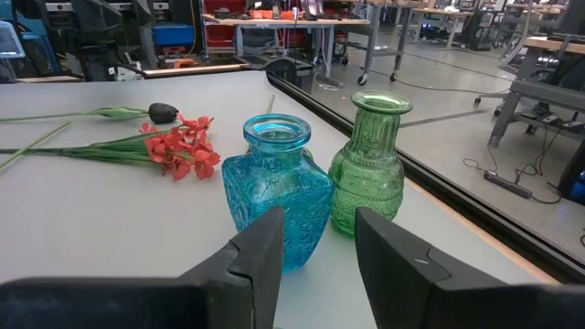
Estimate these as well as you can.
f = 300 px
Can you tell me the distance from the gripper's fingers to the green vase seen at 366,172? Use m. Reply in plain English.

approx 0.154 m

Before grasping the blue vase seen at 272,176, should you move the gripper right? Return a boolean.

false

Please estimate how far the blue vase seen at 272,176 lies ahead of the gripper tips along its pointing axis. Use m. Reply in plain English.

Looks like 0.087 m.

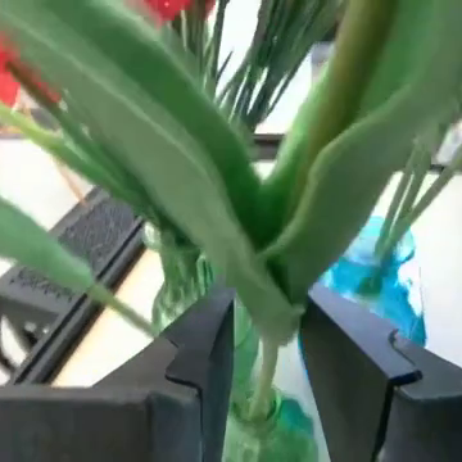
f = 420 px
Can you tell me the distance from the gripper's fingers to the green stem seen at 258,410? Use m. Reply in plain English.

approx 0.115 m

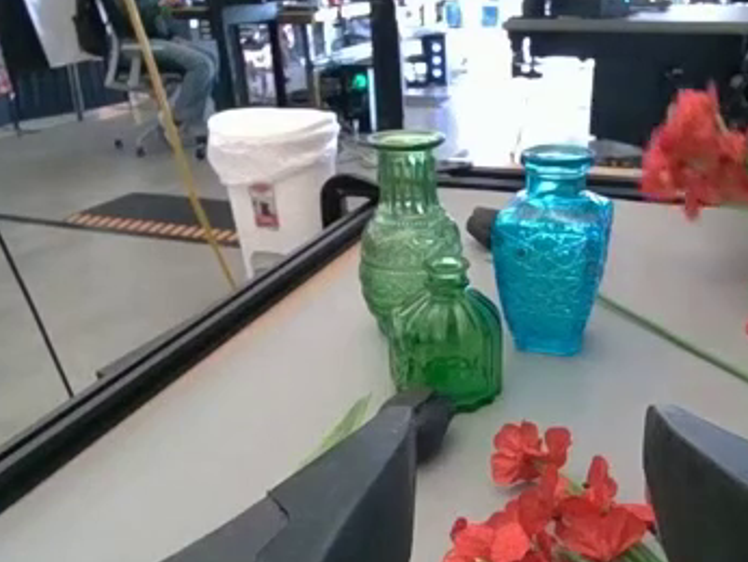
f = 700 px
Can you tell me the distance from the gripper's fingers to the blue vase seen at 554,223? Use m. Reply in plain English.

approx 0.324 m

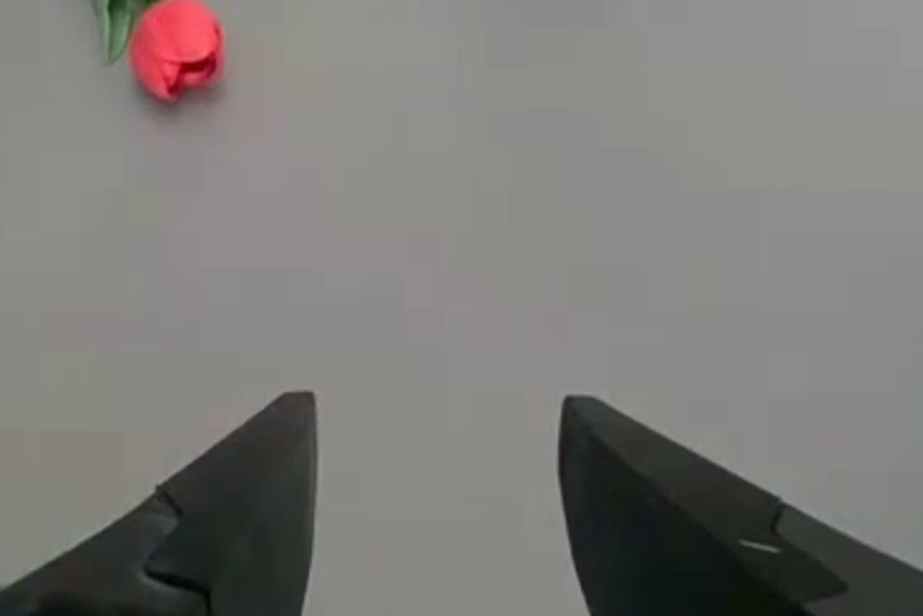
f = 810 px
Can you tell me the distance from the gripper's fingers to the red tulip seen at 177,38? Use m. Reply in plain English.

approx 0.258 m

